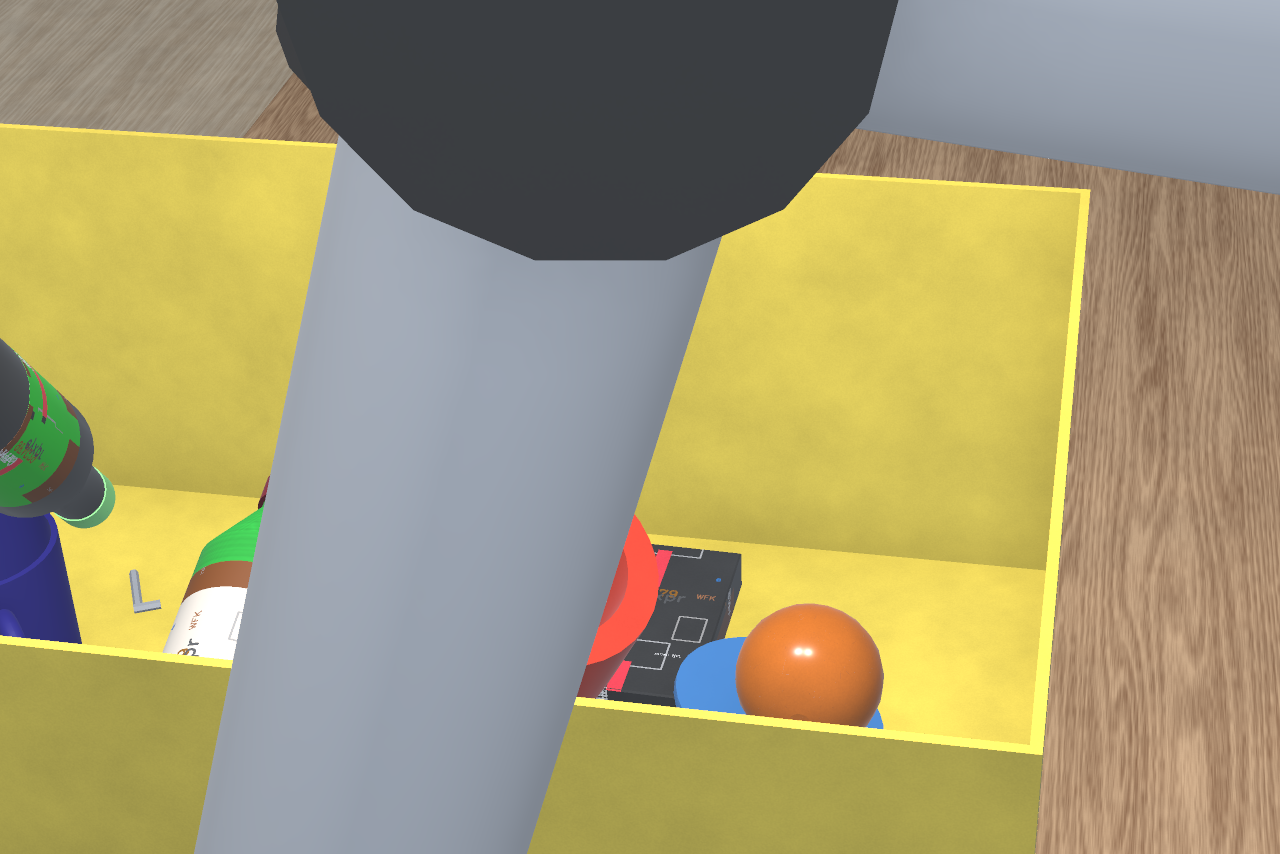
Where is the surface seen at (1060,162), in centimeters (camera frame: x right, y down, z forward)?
(29.1, -18.3, 156.6)

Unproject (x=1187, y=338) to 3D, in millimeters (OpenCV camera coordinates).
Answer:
(330, -53, 1362)

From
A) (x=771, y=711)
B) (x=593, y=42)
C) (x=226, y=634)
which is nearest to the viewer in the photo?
(x=593, y=42)

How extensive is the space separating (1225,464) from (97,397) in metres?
0.619

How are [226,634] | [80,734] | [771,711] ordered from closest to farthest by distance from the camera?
1. [80,734]
2. [226,634]
3. [771,711]

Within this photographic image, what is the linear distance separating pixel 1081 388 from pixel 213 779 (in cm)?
84.1

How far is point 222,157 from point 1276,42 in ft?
2.607

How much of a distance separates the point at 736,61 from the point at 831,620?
62.5cm

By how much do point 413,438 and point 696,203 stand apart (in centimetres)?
9.2

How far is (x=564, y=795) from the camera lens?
0.772 m

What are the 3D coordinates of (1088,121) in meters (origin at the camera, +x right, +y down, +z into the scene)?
(0.084, -0.057, 0.424)

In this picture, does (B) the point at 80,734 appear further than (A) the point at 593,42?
Yes

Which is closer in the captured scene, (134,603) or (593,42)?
(593,42)

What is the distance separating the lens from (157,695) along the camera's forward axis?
78.6 cm

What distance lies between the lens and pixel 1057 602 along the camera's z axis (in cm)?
114.9

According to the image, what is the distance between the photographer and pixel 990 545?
45.76 inches

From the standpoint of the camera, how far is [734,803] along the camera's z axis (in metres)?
0.759

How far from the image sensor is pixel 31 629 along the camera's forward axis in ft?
3.433

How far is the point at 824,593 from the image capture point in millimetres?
1154

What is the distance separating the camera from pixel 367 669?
1.663ft

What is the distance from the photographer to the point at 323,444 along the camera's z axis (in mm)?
489

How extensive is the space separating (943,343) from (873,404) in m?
0.051
